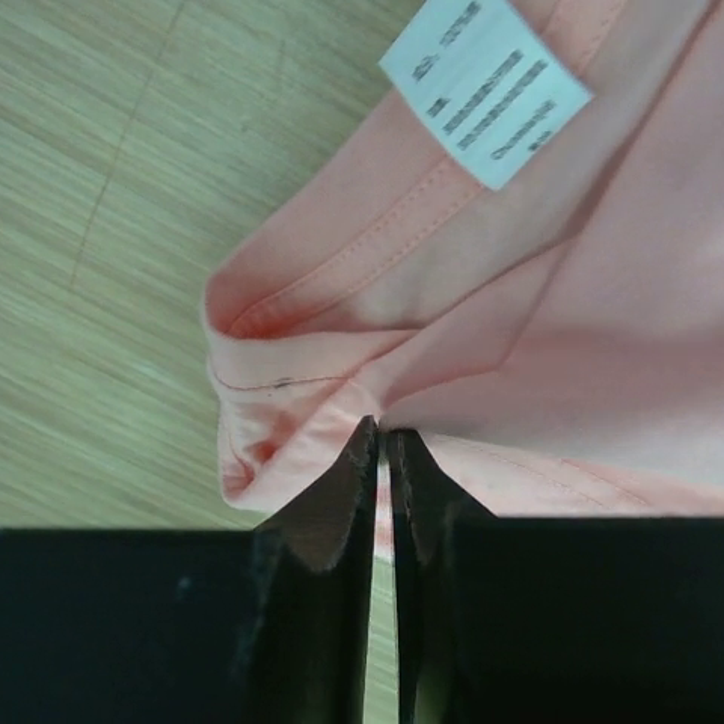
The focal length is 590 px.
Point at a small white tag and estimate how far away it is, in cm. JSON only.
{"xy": [474, 71], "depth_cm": 10.8}
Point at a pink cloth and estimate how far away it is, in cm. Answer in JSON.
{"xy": [637, 331], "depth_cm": 14.0}
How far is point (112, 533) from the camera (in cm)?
3.4
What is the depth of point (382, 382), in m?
0.152
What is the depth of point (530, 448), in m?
0.156
